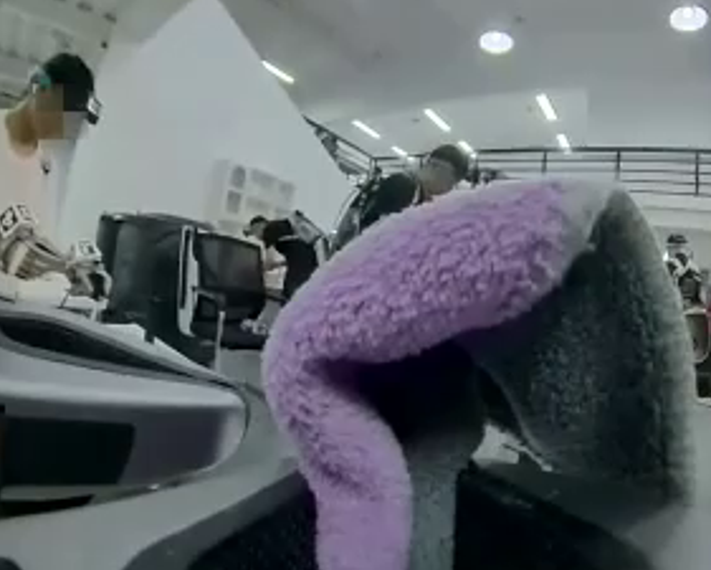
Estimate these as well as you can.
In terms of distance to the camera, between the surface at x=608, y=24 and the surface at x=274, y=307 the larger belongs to the surface at x=608, y=24.
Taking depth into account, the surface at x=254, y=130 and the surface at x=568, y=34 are 437 cm apart.
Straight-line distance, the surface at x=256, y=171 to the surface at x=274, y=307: 224 cm.
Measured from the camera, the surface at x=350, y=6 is 470 cm away.
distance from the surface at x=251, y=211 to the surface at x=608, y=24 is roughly 510 cm
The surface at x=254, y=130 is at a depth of 406 cm.
